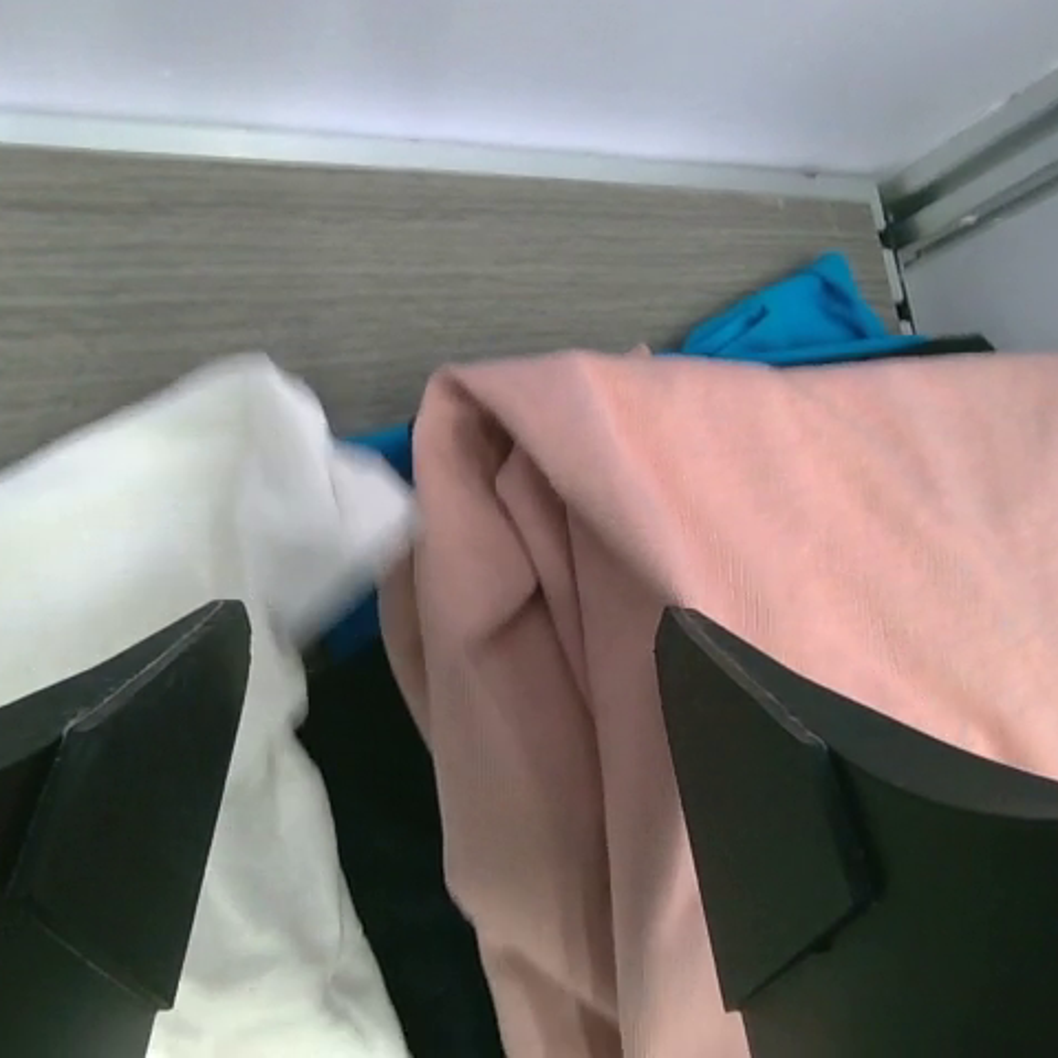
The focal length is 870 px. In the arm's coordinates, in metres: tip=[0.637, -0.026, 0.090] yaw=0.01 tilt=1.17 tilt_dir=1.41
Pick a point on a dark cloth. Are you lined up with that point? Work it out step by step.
Dark cloth: pixel (360, 737)
Where the gripper would land, going straight down: (426, 639)
Gap right in the image ≈ -0.006 m
Gap up in the image ≈ -0.018 m
Image right, in the arm's axes = (cos(yaw), sin(yaw)) = (cos(0.01), sin(0.01)) = (1.000, 0.010)
Image up, in the arm's axes = (-sin(yaw), cos(yaw)) = (-0.010, 1.000)
Move = gap right × image right + gap up × image up = -0.006 × (1.000, 0.010) + (-0.018) × (-0.010, 1.000) = (-0.006, -0.018) m
Goal = tip + move = (0.637, -0.026) + (-0.006, -0.018) = (0.631, -0.044) m
Distance to move = √((-0.006)² + (-0.018)²) = 0.019 m
Lined up (within 0.02 m)? 0.019 < 0.02, so yes
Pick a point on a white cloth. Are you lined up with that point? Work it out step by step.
White cloth: pixel (212, 490)
Where the gripper would land, going straight down: (426, 639)
Gap right in the image ≈ -0.038 m
Gap up in the image ≈ 0.030 m
Image right, in the arm's axes = (cos(yaw), sin(yaw)) = (cos(0.01), sin(0.01)) = (1.000, 0.010)
Image up, in the arm's axes = (-sin(yaw), cos(yaw)) = (-0.010, 1.000)
Move = gap right × image right + gap up × image up = -0.038 × (1.000, 0.010) + 0.030 × (-0.010, 1.000) = (-0.038, 0.030) m
Goal = tip + move = (0.637, -0.026) + (-0.038, 0.030) = (0.599, 0.004) m
Distance to move = √((-0.038)² + 0.030²) = 0.048 m
Lined up (within 0.02 m)? 0.048 ≥ 0.02, so no
